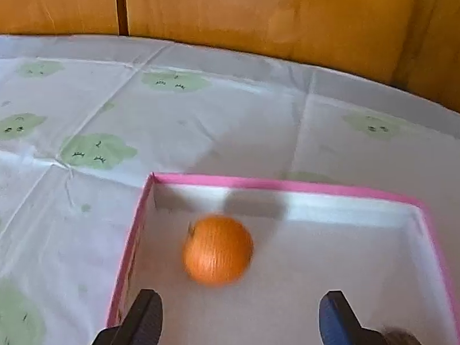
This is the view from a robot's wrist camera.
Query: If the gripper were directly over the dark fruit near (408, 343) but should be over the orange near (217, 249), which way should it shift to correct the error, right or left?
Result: left
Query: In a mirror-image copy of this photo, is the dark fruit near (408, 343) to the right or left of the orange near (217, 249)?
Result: left
